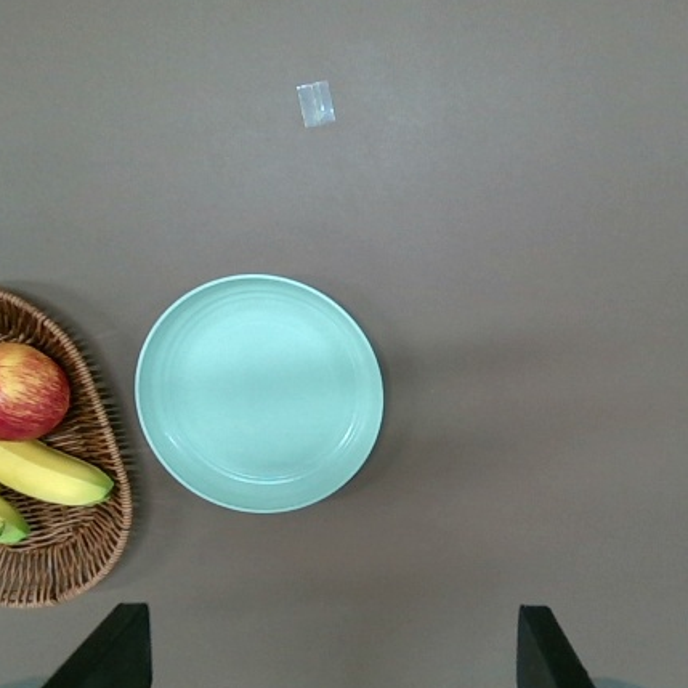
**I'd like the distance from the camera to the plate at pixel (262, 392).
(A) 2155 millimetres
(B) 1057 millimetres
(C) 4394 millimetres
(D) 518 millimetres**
D

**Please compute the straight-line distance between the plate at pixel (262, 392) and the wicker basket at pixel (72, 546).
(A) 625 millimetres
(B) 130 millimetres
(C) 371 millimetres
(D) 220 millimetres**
D

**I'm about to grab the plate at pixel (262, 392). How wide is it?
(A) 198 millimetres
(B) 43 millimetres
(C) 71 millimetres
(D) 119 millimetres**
A

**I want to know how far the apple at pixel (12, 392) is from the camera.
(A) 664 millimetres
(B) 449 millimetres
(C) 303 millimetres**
B

